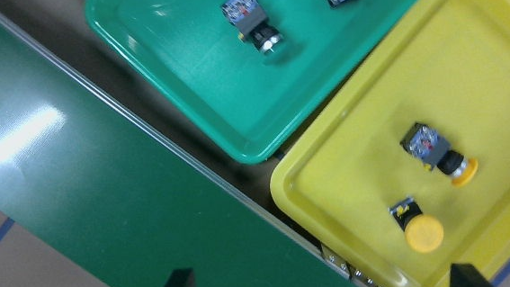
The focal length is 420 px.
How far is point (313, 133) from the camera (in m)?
0.442
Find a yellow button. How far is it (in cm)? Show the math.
Location: (424, 230)
Edges: (411, 220), (437, 247)
Size in pixels = √((437 − 411)² + (247 − 220)²) = 37 px
Real size ≈ 3.8 cm
Distance = focal length × real size ÷ size in pixels = 420 × 3.8 ÷ 37 = 43.1 cm
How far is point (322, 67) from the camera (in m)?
0.460
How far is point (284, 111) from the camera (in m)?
0.464
